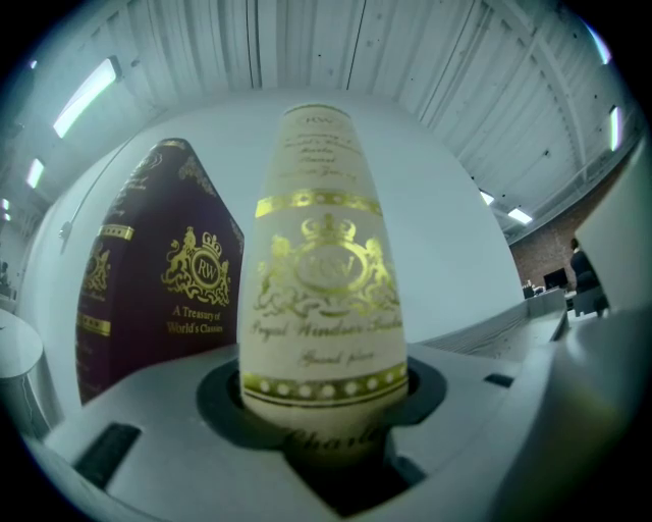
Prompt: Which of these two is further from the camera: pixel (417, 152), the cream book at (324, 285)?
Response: Pixel (417, 152).

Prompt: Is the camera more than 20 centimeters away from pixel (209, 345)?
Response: No.

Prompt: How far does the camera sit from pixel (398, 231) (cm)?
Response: 28 centimeters.

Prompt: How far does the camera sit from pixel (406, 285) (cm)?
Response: 24 centimeters.

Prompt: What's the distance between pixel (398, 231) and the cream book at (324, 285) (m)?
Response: 0.28 meters.

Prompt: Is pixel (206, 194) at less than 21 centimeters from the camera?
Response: Yes.

